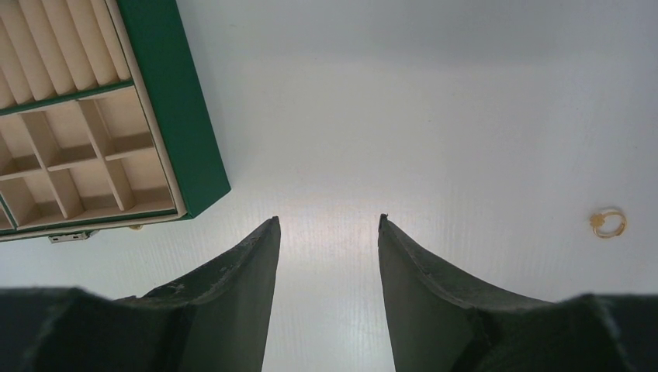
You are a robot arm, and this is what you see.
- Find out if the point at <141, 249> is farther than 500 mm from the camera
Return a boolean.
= False
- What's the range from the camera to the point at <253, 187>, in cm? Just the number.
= 27.6
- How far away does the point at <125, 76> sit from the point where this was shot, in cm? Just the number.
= 20.5
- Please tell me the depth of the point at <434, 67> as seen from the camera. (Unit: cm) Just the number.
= 22.4
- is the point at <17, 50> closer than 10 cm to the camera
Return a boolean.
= False
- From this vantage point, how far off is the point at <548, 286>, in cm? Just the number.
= 26.2
